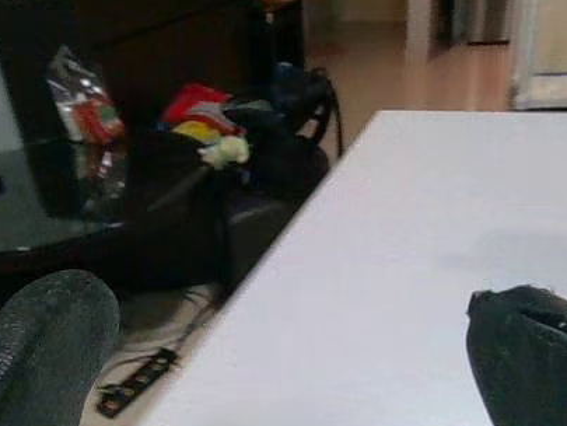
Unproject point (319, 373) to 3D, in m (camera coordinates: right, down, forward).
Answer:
(0.020, 0.087, 0.308)

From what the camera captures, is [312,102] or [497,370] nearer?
[497,370]

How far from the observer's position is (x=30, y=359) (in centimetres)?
6.6

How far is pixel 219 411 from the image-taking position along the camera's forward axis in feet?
0.94

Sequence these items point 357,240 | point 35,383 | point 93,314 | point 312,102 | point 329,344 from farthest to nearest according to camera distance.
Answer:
point 312,102
point 357,240
point 329,344
point 93,314
point 35,383

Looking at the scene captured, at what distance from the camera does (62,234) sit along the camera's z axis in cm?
99.5

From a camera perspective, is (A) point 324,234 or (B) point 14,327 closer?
(B) point 14,327

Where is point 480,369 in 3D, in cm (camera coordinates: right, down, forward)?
(3.3, 2.7, 9.8)

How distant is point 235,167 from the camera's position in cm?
124.9

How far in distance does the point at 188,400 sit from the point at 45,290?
0.744 feet

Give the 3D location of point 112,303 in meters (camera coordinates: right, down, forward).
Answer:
(-0.031, 0.017, 0.102)

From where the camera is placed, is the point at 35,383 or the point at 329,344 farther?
the point at 329,344

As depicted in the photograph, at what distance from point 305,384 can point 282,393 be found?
1.4 cm

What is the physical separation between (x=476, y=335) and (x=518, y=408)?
0.02 m

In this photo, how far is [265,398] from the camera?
0.957 ft

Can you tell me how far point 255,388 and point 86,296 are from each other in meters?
0.23

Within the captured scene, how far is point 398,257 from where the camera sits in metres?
0.41

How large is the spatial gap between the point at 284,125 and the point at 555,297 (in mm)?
1169

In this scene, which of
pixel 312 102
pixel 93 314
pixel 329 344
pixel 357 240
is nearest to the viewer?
pixel 93 314

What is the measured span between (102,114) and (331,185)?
1.04 meters

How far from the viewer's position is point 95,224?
1021mm

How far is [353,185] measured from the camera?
1.747ft

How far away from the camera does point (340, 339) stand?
0.33 meters
